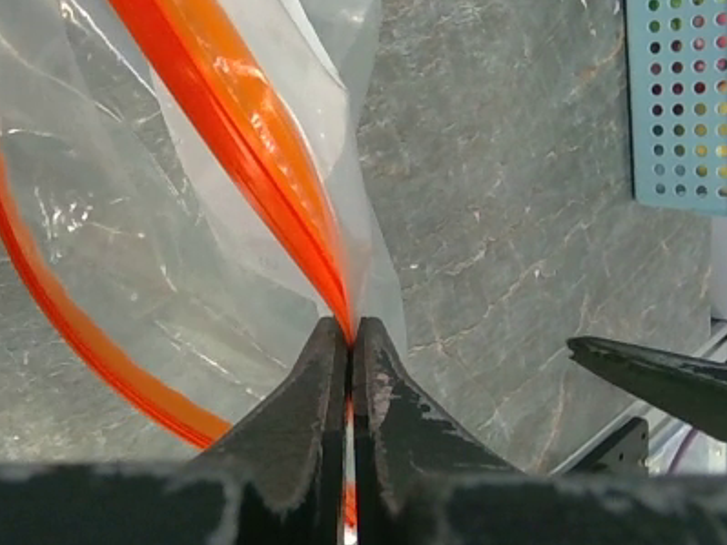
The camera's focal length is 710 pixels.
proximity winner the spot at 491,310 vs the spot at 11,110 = spot at 11,110
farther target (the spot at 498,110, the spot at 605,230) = spot at 605,230
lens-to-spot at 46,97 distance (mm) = 248
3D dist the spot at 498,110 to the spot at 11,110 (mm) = 271
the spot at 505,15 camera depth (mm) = 412
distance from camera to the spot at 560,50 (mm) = 458
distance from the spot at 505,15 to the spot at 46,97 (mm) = 271
